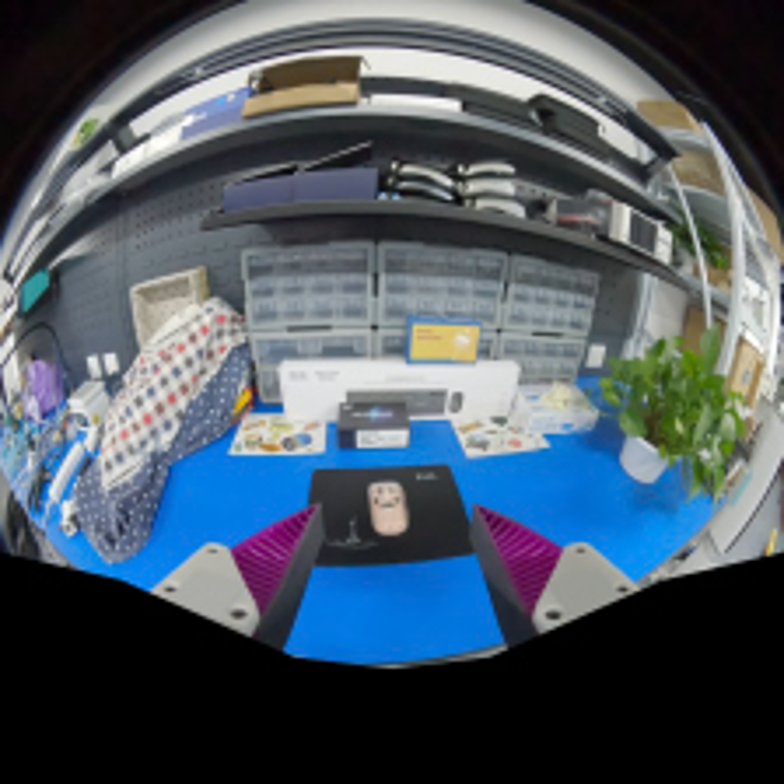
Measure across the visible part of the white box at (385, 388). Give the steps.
Physical size ≈ 54.1 cm
Opposite edges: (281, 388), (516, 388)
Size in pixels = 516 - 281 = 235 px
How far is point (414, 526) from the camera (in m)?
0.453
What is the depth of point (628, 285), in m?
0.796
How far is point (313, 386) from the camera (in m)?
0.648
